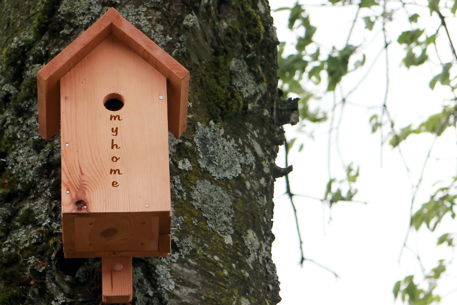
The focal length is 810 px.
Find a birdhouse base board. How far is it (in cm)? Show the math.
Pixel: (115, 234)
Edge pixels: (63, 234), (169, 235)
Size in pixels = √((169 − 63)² + (235 − 234)²) = 106 px
Real size ≈ 15.5 cm
Distance from the camera = focal length × real size ÷ size in pixels = 810 × 15.5 ÷ 106 = 118.4 cm
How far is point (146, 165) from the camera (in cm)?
117.7
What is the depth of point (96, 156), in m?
1.171
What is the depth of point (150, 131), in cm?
120.7
